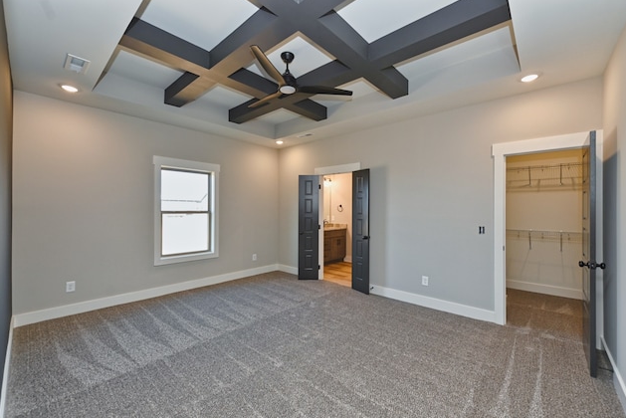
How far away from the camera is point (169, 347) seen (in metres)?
2.85

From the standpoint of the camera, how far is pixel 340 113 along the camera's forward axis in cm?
449

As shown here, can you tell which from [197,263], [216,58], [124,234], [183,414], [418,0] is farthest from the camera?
[197,263]

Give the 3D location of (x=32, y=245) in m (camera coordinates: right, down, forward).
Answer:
(-3.39, 0.44, 3.44)

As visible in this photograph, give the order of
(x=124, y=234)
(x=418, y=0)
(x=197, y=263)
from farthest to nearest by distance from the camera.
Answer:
(x=197, y=263)
(x=124, y=234)
(x=418, y=0)

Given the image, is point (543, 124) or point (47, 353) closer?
point (47, 353)

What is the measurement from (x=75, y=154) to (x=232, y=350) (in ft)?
10.8

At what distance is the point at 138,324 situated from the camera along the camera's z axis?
338cm

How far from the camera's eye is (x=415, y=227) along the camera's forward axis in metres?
4.23

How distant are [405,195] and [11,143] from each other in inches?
194

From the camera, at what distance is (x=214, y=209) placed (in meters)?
5.18

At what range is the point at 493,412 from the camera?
6.43 feet

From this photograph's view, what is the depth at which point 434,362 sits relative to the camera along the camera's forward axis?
258 centimetres

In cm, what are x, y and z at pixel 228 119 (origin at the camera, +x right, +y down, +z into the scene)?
(-143, -151, 479)

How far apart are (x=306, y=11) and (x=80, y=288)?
4290 mm

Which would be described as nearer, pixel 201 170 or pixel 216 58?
pixel 216 58

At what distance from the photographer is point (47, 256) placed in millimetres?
3535

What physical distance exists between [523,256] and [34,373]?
257 inches

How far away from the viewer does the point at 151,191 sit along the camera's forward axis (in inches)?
175

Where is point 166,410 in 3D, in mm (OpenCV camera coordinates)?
(-1020, 1405, 1982)

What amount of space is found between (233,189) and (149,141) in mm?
1615

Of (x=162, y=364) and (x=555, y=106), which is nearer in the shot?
(x=162, y=364)

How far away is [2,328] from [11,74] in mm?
2492
